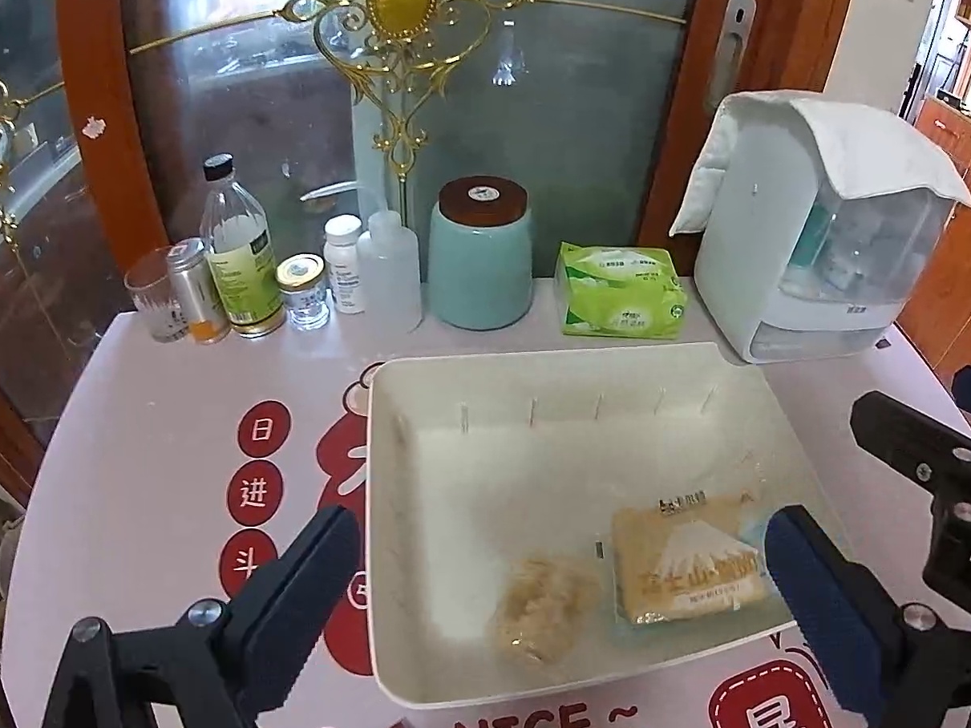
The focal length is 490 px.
The green tissue pack at (616,293) from the teal canister at (482,224), distance, in inches? Roughly is fine.
=> 6
Measure the width of the teal canister from the image. In inches, please. Roughly is fine.
=> 4
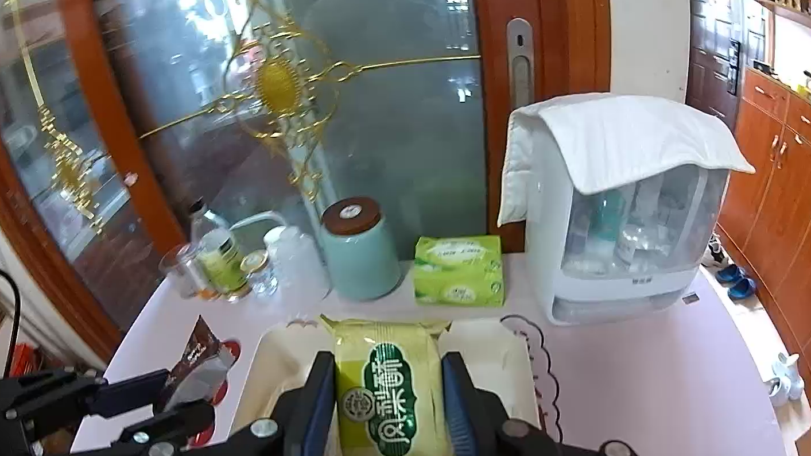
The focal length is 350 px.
Measure the width of the green packet at (451,269) from the image. In inches, please. Roughly is fine.
=> 5
